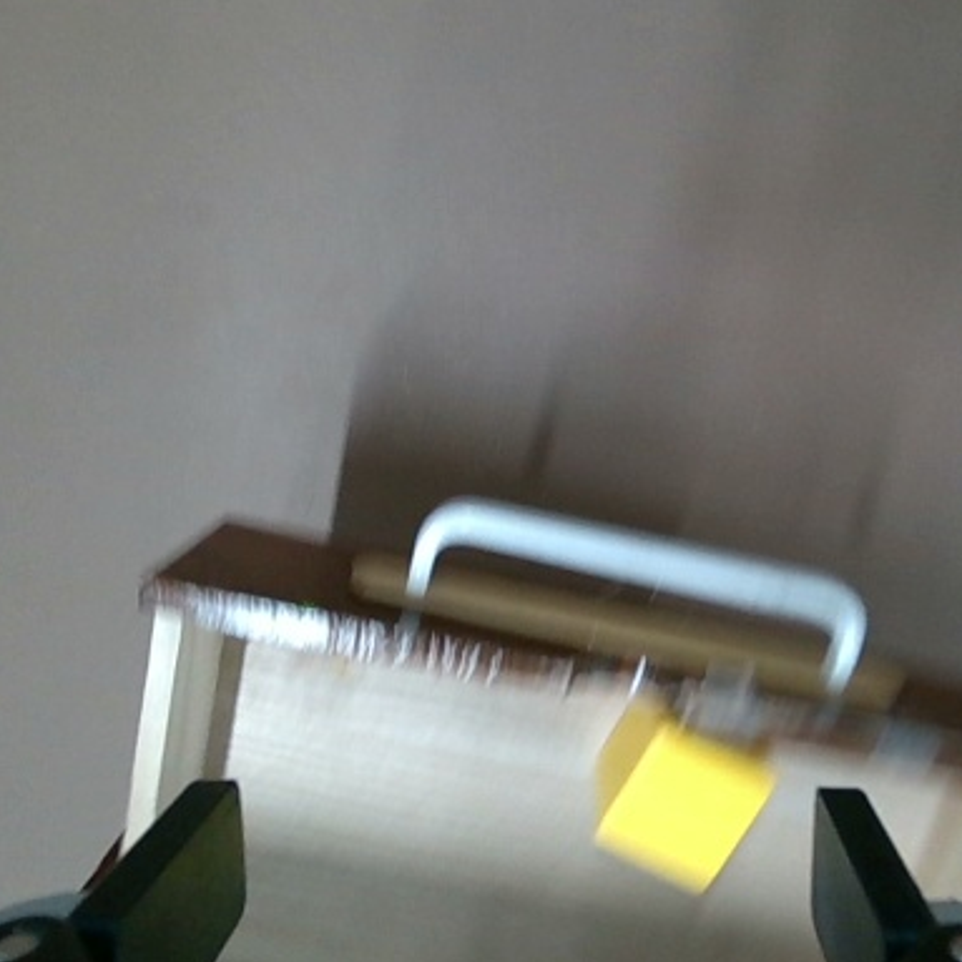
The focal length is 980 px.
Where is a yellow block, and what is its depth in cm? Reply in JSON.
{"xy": [681, 794], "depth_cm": 36.1}
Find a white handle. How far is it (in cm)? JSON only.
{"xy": [759, 586], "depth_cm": 38.0}
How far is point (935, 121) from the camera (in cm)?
45.3
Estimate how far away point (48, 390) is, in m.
0.484
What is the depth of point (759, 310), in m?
0.476
